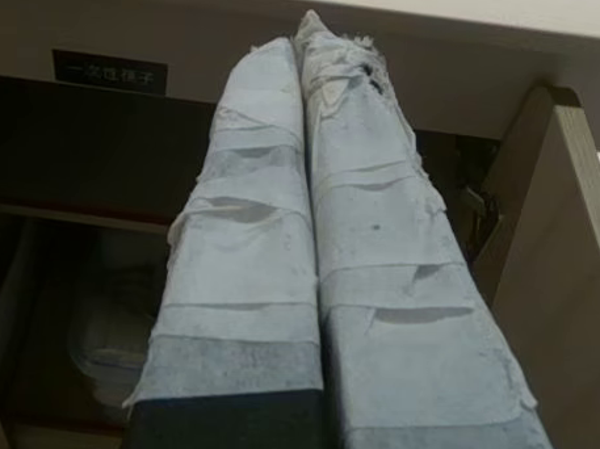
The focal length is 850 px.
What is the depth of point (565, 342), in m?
0.421
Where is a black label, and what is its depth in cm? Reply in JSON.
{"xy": [78, 68], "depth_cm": 49.4}
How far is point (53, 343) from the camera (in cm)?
109.0
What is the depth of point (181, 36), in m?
0.456
